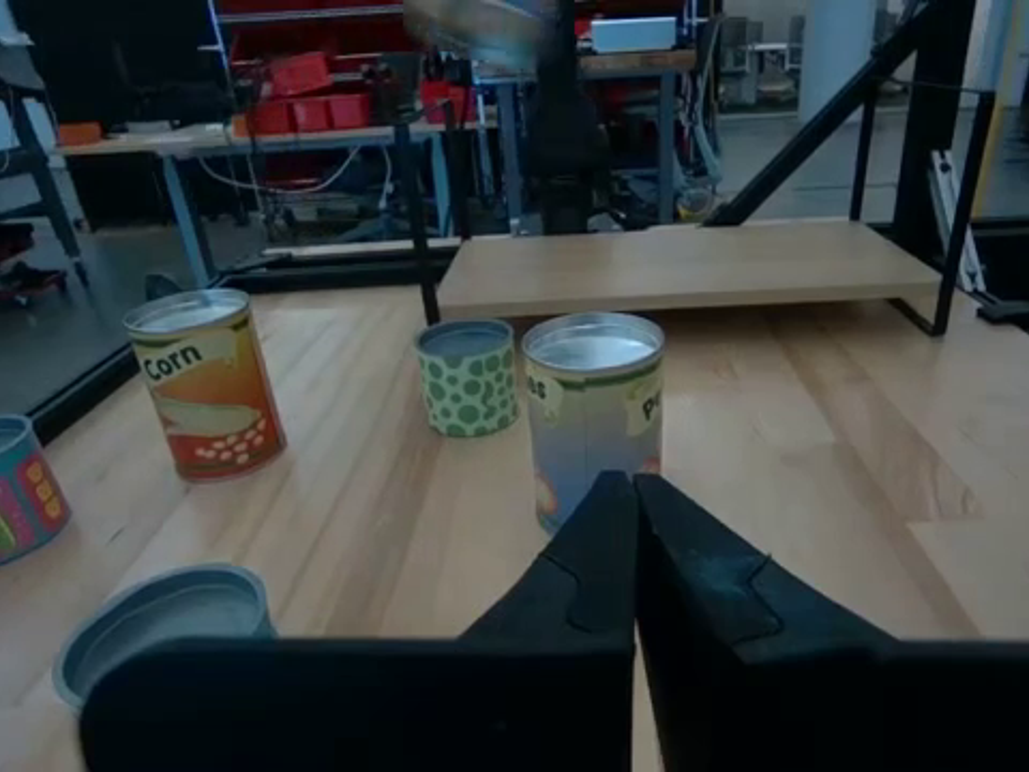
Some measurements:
What is the real-world size of the corn can near (204, 384) at its longest?
Answer: approx. 11.7 cm
Roughly how far is the green-dotted can near (466, 376) from the corn can near (204, 384) in the actual scene?
Answer: approx. 15.1 cm
